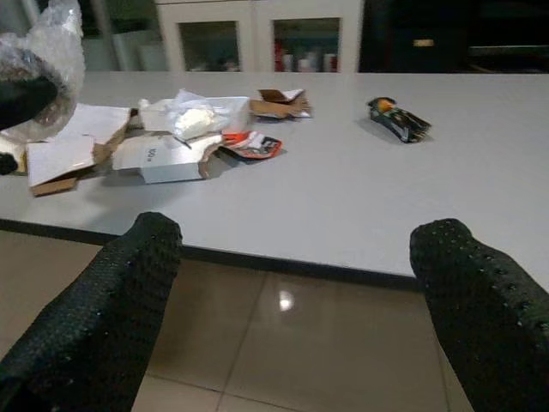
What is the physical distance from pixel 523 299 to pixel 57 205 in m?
0.40

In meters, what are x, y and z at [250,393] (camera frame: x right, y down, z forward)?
(-0.058, 0.480, 0.868)

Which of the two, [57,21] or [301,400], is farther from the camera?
[301,400]

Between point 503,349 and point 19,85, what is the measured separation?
29.2 cm

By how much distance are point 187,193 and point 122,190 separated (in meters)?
0.07

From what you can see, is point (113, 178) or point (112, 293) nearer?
point (112, 293)

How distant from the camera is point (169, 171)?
1.280 feet

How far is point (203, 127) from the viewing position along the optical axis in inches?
16.22

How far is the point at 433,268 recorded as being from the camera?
0.09m

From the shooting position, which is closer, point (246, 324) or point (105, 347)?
point (105, 347)

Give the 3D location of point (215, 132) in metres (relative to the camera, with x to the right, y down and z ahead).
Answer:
(-0.070, -0.083, 0.420)

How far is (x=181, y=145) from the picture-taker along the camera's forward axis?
0.40 metres

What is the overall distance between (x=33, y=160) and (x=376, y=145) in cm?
41.1

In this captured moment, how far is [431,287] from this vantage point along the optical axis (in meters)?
0.09

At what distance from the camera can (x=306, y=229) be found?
1.020 ft

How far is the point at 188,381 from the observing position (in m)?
0.90

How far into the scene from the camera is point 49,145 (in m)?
0.41

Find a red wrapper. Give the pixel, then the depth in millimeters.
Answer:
[254,144], 461 millimeters
